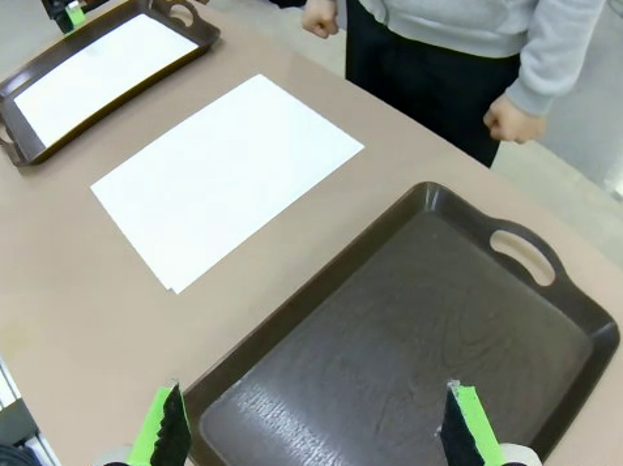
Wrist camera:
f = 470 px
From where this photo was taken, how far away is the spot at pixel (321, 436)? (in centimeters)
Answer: I'd say 40.9 centimetres.
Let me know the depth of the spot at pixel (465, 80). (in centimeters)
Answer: 73.2 centimetres from the camera.
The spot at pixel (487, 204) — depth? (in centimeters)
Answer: It's roughly 54.2 centimetres from the lens.
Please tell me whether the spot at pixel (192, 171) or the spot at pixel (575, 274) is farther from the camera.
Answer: I think the spot at pixel (192, 171).
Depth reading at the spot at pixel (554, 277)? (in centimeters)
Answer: 47.7 centimetres.
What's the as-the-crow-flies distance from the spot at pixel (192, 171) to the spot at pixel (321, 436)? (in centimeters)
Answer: I'd say 36.3 centimetres.
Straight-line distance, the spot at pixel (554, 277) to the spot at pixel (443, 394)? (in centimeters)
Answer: 18.7 centimetres
